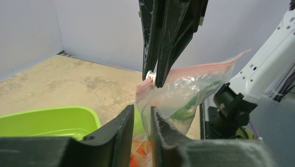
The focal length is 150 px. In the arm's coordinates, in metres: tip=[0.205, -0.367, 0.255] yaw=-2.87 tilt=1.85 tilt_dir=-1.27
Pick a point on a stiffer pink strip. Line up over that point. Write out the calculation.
Stiffer pink strip: at (202, 69)
Where the gripper would land: (142, 108)
Error right in the picture ≈ 0.070 m
Error up in the picture ≈ 0.051 m
Picture right, in the arm's axes = (cos(yaw), sin(yaw)) = (cos(-2.87), sin(-2.87)) = (-0.963, -0.268)
Picture up, in the arm's axes = (-sin(yaw), cos(yaw)) = (0.268, -0.963)
Move = error right × picture right + error up × picture up = 0.070 × (-0.963, -0.268) + 0.051 × (0.268, -0.963) = (-0.054, -0.068) m
Goal = tip + move = (0.205, -0.367) + (-0.054, -0.068) = (0.151, -0.435) m
Distance to move = √((-0.054)² + (-0.068)²) = 0.087 m
Lined up before the move (within 0.02 m)? 0.087 ≥ 0.02, so no
